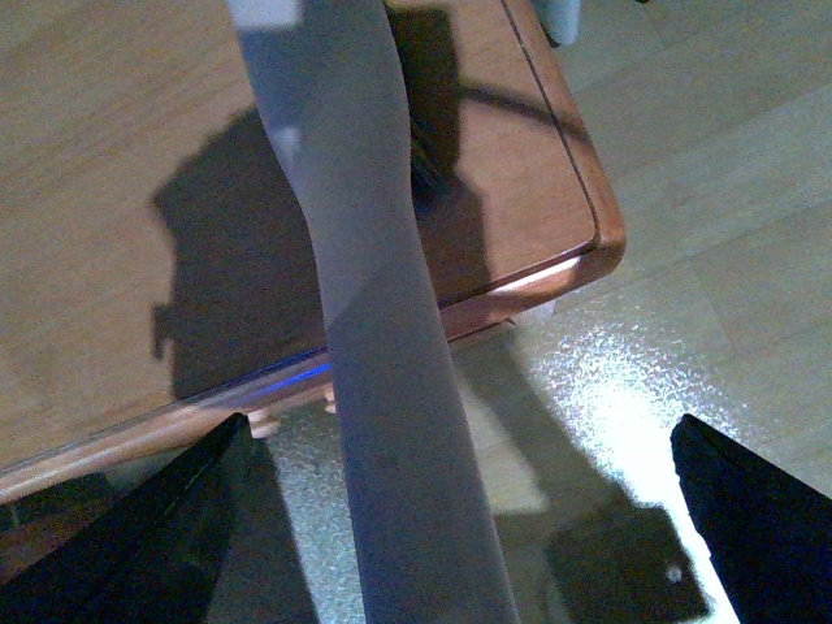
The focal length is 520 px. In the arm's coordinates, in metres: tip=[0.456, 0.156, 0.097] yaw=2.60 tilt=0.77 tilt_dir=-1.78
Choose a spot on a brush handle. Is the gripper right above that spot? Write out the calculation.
Brush handle: pixel (378, 338)
Spot straight below the gripper: (456, 434)
Error right in the image ≈ -0.013 m
Error up in the image ≈ 0.018 m
Image right, in the arm's axes = (cos(yaw), sin(yaw)) = (cos(2.60), sin(2.60)) = (-0.857, 0.516)
Image up, in the arm's axes = (-sin(yaw), cos(yaw)) = (-0.516, -0.857)
Move = error right × image right + error up × image up = -0.013 × (-0.857, 0.516) + 0.018 × (-0.516, -0.857) = (0.002, -0.022) m
New position = tip + move = (0.456, 0.156) + (0.002, -0.022) = (0.458, 0.134) m
Length of the move = √(0.002² + (-0.022)²) = 0.022 m
Lined up (within 0.02 m)? 0.022 ≥ 0.02, so no
